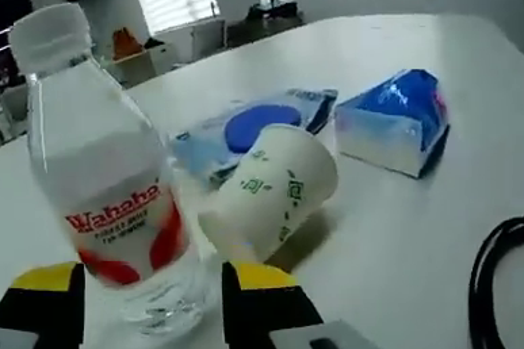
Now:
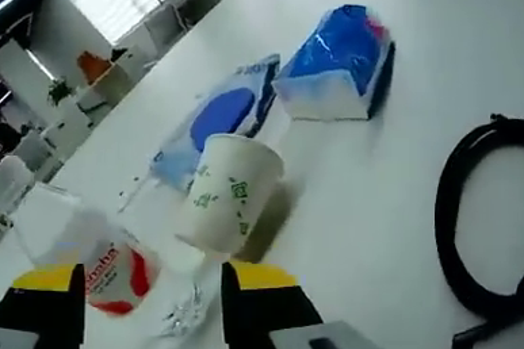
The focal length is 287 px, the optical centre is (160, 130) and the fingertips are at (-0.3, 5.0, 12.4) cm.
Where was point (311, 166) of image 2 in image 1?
[354, 201]
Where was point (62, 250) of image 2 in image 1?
[78, 166]
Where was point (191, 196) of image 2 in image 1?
[236, 178]
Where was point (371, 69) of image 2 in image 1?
[433, 135]
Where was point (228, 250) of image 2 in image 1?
[264, 251]
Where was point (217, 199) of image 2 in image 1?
[269, 189]
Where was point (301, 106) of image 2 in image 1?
[356, 141]
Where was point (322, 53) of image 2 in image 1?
[394, 99]
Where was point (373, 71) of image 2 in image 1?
[433, 137]
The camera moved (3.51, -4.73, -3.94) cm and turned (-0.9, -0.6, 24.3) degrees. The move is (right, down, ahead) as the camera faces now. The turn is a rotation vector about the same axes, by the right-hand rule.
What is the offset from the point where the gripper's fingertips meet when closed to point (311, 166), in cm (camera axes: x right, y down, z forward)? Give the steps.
Match in image 1: (354, 201)
Lens distortion: too large to triangulate
Depth by eye ≈ 22.9 cm
Right of the camera ≈ 13.4 cm
Down from the camera ≈ 3.2 cm
From the fingertips = (right, down, depth) - fingertips = (13.4, 3.2, 22.9) - (-0.3, 5.0, 12.4) = (13.7, -1.8, 10.5) cm
Between the fingers? no
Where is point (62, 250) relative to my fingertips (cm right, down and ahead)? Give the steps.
Match in image 1: (78, 166)
Lens distortion: too large to triangulate
Depth by eye ≈ 13.9 cm
Right of the camera ≈ -5.3 cm
Down from the camera ≈ 6.5 cm
From the fingertips = (right, down, depth) - fingertips = (-5.3, 6.5, 13.9) - (-0.3, 5.0, 12.4) = (-5.0, 1.5, 1.5) cm
Between the fingers? no
